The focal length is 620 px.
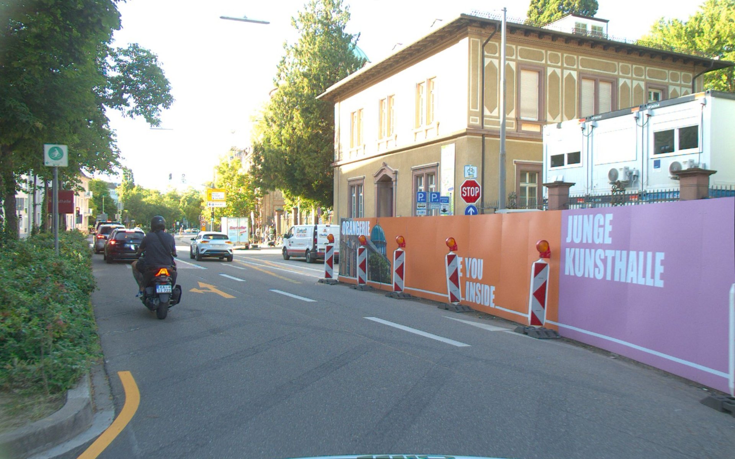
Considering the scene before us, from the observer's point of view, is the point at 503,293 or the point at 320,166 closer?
the point at 503,293

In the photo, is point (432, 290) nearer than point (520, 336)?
No

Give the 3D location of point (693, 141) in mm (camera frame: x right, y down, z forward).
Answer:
(11035, -2765, 21343)

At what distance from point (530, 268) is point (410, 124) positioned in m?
21.8

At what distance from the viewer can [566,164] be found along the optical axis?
78.0 feet

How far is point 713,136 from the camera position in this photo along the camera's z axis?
1833 centimetres

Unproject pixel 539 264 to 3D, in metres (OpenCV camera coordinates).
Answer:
(2.75, 0.62, 10.26)

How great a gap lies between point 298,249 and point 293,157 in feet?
34.3

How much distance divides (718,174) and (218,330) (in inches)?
627

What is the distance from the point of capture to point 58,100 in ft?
61.3

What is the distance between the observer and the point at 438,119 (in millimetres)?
29335

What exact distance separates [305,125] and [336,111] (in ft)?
7.84

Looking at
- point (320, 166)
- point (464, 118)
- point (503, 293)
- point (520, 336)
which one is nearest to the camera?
point (520, 336)

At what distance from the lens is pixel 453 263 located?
13613mm

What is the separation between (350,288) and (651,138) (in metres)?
11.0

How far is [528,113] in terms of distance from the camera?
28.6 meters

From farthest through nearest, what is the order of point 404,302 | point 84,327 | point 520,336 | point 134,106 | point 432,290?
1. point 134,106
2. point 432,290
3. point 404,302
4. point 520,336
5. point 84,327

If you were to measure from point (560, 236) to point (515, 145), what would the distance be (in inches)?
733

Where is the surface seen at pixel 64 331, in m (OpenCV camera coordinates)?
(-3.15, 1.03, 6.30)

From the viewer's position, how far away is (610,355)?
832 centimetres

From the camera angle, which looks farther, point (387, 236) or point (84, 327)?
point (387, 236)

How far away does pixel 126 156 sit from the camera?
127ft

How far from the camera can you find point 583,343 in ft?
30.8
